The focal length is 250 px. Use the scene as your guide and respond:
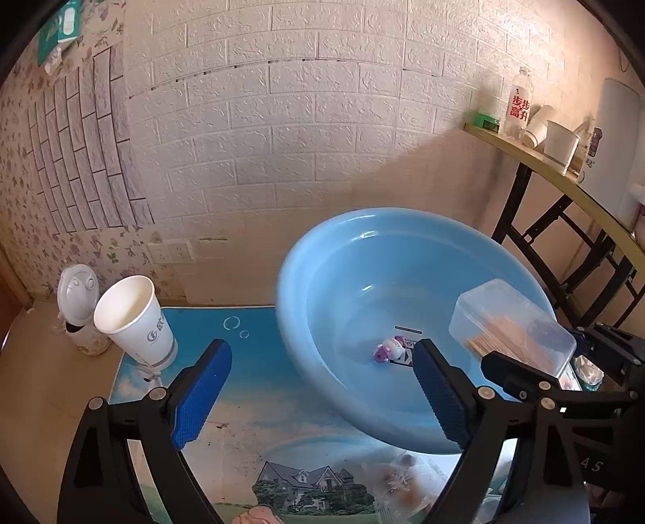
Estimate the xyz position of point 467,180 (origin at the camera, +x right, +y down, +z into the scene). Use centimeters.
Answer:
(42.1, -27.1, 59.6)

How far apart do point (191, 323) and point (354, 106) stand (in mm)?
538

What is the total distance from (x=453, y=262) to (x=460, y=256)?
1.2cm

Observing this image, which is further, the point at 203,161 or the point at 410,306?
the point at 203,161

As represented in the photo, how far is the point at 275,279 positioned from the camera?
824 mm

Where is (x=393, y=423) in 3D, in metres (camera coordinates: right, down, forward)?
(0.036, 0.075, 0.104)

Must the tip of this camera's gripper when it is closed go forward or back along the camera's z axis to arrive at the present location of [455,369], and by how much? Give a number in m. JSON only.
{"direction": "back", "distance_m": 0.051}

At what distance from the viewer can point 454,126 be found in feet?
1.61

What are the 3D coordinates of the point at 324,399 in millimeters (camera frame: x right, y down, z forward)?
(1, 66, 118)

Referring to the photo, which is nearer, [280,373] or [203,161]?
[280,373]

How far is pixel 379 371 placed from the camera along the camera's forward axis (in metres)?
0.22

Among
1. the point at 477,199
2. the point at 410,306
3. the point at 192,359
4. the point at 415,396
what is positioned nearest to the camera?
the point at 415,396

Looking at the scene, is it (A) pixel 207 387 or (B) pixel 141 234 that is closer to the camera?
(A) pixel 207 387

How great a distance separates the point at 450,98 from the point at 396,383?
2.075 ft

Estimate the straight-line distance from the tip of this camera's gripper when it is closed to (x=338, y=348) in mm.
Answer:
111

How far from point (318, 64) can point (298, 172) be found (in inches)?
10.93

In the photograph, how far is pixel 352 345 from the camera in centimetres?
24.1

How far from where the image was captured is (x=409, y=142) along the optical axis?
20.83 inches

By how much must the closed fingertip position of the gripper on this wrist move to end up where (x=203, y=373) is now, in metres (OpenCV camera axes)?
(-0.045, 0.003, -0.049)

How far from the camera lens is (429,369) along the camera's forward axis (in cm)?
8.9

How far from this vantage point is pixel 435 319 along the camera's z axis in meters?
0.27

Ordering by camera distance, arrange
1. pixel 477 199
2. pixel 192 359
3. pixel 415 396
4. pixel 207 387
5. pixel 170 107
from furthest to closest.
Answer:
1. pixel 477 199
2. pixel 170 107
3. pixel 192 359
4. pixel 415 396
5. pixel 207 387

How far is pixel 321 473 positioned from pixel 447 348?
0.598ft

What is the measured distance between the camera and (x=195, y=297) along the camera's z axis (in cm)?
87.0

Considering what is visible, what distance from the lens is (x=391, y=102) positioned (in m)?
0.46

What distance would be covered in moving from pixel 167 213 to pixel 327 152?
49.0 centimetres

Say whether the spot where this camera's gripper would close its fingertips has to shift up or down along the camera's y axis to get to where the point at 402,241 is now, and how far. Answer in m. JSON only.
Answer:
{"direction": "up", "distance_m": 0.072}
